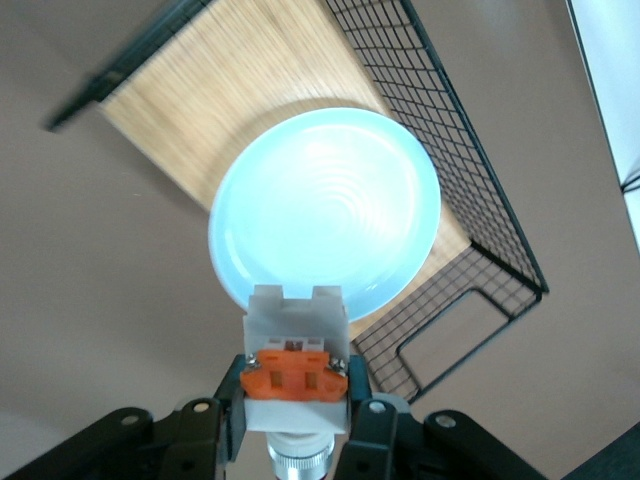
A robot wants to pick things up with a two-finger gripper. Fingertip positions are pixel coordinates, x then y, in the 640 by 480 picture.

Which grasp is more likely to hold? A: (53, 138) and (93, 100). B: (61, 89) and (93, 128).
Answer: B

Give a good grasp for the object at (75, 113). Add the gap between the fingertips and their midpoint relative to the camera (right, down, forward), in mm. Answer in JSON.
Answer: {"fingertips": [[63, 75], [116, 125]], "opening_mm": 29, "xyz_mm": [-112, -69, 185]}

